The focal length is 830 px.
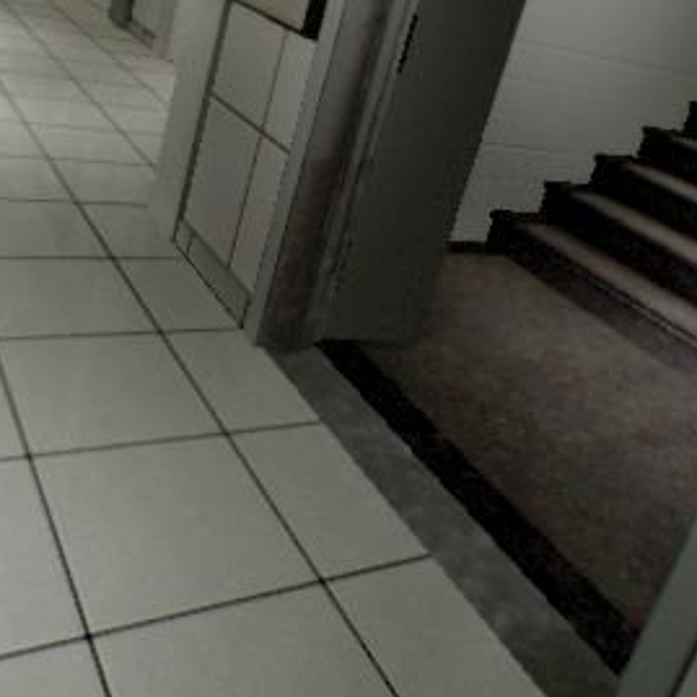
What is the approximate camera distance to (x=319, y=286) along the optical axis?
2.62m

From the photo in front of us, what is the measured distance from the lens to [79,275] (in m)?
2.73

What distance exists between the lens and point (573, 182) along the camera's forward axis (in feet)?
14.2

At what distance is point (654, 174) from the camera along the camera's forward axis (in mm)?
4151

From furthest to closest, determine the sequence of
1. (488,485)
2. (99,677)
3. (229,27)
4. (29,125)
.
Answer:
(29,125)
(229,27)
(488,485)
(99,677)

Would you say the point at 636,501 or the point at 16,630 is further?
the point at 636,501

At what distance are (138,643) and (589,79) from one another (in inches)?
133

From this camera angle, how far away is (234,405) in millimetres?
2354

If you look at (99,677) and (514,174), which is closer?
(99,677)

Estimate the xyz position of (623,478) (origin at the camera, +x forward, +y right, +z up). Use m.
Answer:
(2.61, 0.79, -0.34)

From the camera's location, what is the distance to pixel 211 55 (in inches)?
111

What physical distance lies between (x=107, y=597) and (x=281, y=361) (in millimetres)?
1057

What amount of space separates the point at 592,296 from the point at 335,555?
216cm

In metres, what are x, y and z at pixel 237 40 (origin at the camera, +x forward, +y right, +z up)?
(2.71, -0.39, 1.08)

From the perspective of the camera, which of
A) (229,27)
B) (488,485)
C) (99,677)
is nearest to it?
(99,677)

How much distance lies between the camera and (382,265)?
9.01 ft

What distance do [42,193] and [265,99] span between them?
46.7 inches

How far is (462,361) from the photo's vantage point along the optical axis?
297 centimetres

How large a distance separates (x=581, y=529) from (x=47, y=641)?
1353 mm

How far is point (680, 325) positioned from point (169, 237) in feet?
6.61

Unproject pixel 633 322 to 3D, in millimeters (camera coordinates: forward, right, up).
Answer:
(3562, 1167, 148)

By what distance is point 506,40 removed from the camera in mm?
2464

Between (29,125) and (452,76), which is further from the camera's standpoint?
(29,125)
